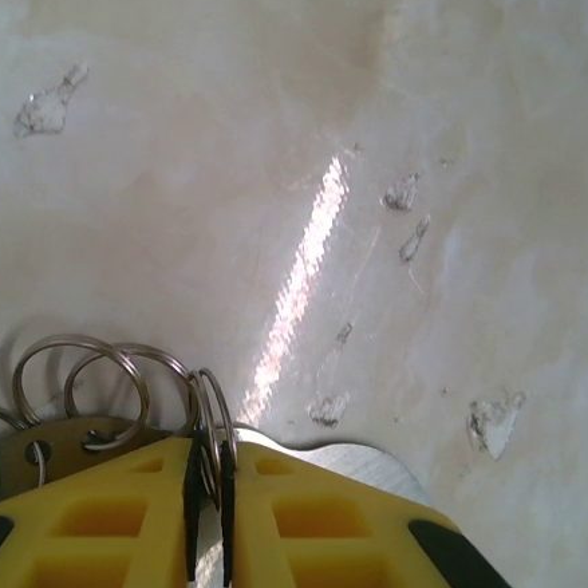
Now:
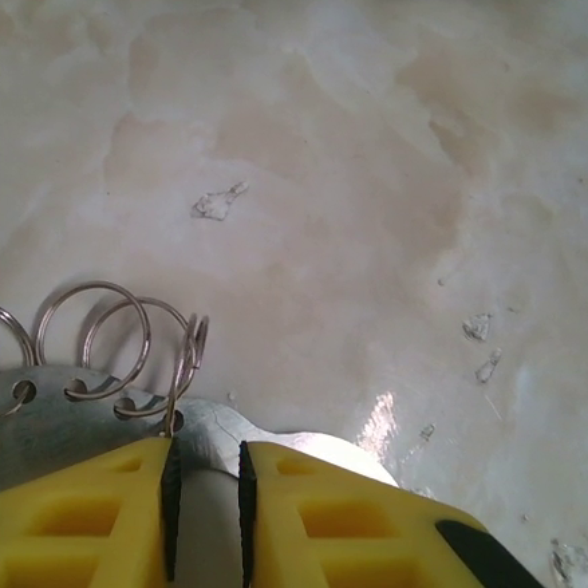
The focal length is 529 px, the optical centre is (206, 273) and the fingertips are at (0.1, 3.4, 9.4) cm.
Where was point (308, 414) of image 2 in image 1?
[208, 351]
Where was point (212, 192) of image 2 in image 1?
[38, 91]
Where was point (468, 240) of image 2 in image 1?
[392, 77]
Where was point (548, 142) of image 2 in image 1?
out of view
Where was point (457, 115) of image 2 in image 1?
out of view
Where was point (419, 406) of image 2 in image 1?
[336, 307]
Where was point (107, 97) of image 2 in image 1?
out of view
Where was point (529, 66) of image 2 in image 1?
out of view
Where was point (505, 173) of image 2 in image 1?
out of view
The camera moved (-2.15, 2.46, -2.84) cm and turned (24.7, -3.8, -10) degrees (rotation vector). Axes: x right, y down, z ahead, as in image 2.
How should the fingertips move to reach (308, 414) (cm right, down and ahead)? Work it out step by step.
Same point in image 1: (208, 351)
Lens distortion: small
Corrected for the turn = (208, 351) rotated by (-24.7, 3.8, 10) degrees = (208, 619)
Shift in y = 619 - 414 = 205 px
Pixels from centre = 619 - 273 = 346 px
Depth = (focal length * move down - pixels from centre * move ahead) / shift = (529 * 2.46 - 346 * (-2.84)) / 205 = (1301.34 - (-982.64)) / 205 = 2283.98 / 205 = 11.1 cm
Right of the camera = (x - centre x) * depth / focal length = (308 - 206) * 11.1 / 529 = 2.1 cm
Down from the camera = (y - centre y) * depth / focal length = (414 - 273) * 11.1 / 529 = 3.0 cm
Offset = (right, down, depth) - fingertips = (2.1, 3.0, 11.1) - (0.1, 3.4, 9.4) = (2.0, -0.4, 1.7) cm
Between the fingers? no
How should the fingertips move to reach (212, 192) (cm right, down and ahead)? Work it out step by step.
Same point in image 1: (38, 91)
Lens distortion: small
Corrected for the turn = (38, 91) rotated by (-24.7, 3.8, 10) degrees = (97, 305)
Shift in x = 97 - 212 = -115 px
Pixels from centre = 97 - 206 = -109 px
Depth = (focal length * move right - pixels from centre * move ahead) / shift = (529 * (-2.15) - (-109) * (-2.84)) / (-115) = (-1137.35 - 309.56) / (-115) = -1446.91 / (-115) = 12.6 cm
Right of the camera = (x - centre x) * depth / focal length = (212 - 206) * 12.6 / 529 = 0.1 cm
Down from the camera = (y - centre y) * depth / focal length = (192 - 273) * 12.6 / 529 = -1.9 cm
Offset = (right, down, depth) - fingertips = (0.1, -1.9, 12.6) - (0.1, 3.4, 9.4) = (0.0, -5.3, 3.2) cm
Between the fingers? no
